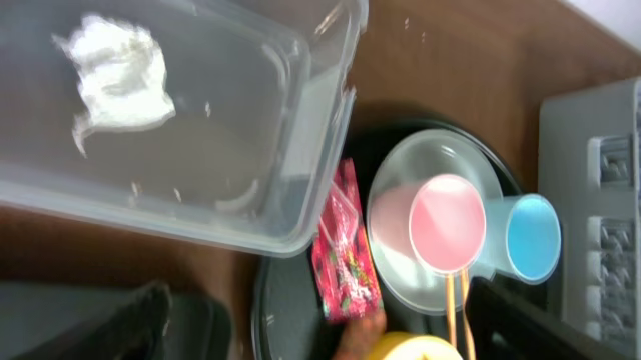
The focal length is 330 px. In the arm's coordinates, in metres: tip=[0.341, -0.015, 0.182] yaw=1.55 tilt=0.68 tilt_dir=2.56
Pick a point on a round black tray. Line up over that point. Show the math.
Round black tray: pixel (292, 333)
Going straight down, the gripper lands at: (252, 255)
Gap right in the picture ≈ 0.059 m
Gap up in the picture ≈ -0.083 m
Picture right, in the arm's axes = (cos(yaw), sin(yaw)) = (cos(1.55), sin(1.55)) = (0.021, 1.000)
Picture up, in the arm's axes = (-sin(yaw), cos(yaw)) = (-1.000, 0.021)
Move = gap right × picture right + gap up × picture up = 0.059 × (0.021, 1.000) + (-0.083) × (-1.000, 0.021) = (0.084, 0.057) m
Target = tip + move = (0.341, -0.015) + (0.084, 0.057) = (0.425, 0.042) m
Length of the move = √(0.084² + 0.057²) = 0.102 m
Lined up before the move (within 0.02 m)? 0.102 ≥ 0.02, so no
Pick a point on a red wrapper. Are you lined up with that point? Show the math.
Red wrapper: pixel (342, 259)
Going straight down, the gripper lands at: (252, 255)
Gap right in the picture ≈ 0.097 m
Gap up in the picture ≈ -0.017 m
Picture right, in the arm's axes = (cos(yaw), sin(yaw)) = (cos(1.55), sin(1.55)) = (0.021, 1.000)
Picture up, in the arm's axes = (-sin(yaw), cos(yaw)) = (-1.000, 0.021)
Move = gap right × picture right + gap up × picture up = 0.097 × (0.021, 1.000) + (-0.017) × (-1.000, 0.021) = (0.019, 0.097) m
Target = tip + move = (0.341, -0.015) + (0.019, 0.097) = (0.360, 0.082) m
Length of the move = √(0.019² + 0.097²) = 0.099 m
Lined up (within 0.02 m)? 0.099 ≥ 0.02, so no
